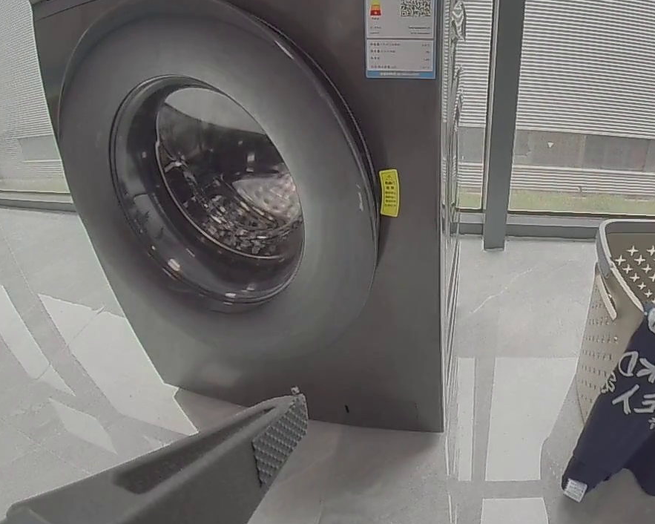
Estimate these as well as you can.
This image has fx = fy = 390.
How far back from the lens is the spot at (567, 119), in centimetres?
94.2 cm
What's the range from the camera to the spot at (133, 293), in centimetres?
65.7 cm
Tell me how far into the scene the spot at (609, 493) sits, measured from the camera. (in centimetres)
47.2 cm
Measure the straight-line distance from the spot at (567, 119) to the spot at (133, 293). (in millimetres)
1162 mm
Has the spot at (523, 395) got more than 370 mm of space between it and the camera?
yes
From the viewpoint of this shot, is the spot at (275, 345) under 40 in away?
yes
